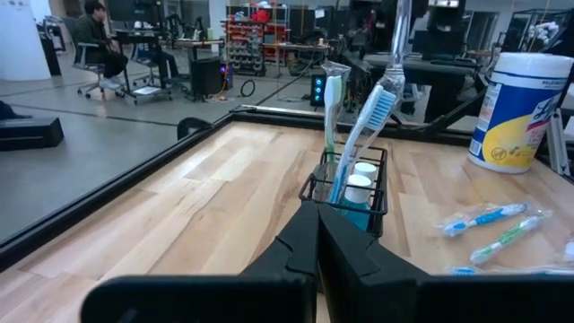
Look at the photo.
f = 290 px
The z-distance from the camera to the spot at pixel <416, 197> is 471 mm.
The z-distance from the camera to the spot at pixel <26, 248> is 330 mm.
The z-distance from the camera to the spot at pixel <498, 222> is 420 mm.
The z-distance from the camera to the spot at pixel <19, 271> is 315 mm.
The z-distance from the camera to the spot at pixel <116, 13> is 3588 mm.
